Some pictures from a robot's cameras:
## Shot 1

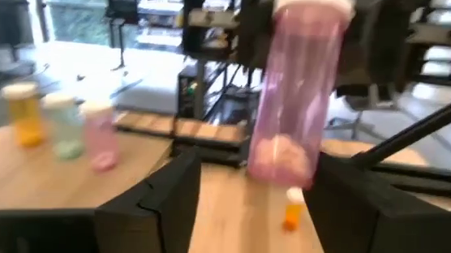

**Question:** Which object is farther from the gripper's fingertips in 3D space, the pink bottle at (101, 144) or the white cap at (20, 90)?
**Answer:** the white cap

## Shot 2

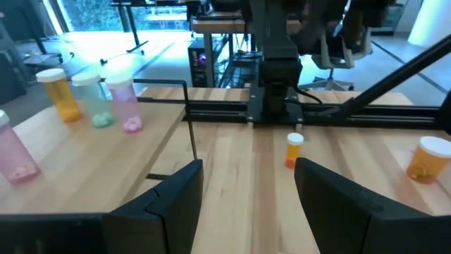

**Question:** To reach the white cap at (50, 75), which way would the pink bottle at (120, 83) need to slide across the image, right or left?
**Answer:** left

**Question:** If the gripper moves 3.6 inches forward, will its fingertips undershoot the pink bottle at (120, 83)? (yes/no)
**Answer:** yes

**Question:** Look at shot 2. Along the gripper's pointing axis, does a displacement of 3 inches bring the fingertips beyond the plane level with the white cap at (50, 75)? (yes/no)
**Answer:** no

